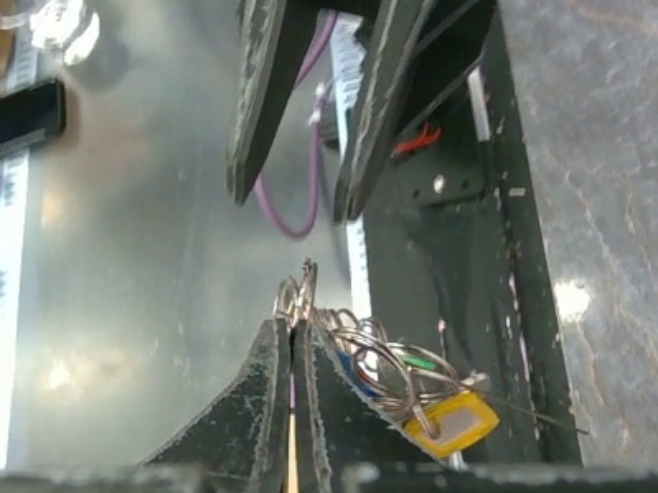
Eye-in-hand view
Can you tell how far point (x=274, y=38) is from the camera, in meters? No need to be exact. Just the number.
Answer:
0.15
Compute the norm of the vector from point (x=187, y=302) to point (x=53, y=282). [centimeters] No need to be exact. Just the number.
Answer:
15
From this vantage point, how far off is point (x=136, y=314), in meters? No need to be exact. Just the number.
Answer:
0.64
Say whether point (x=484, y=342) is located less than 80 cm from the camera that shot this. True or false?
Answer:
True
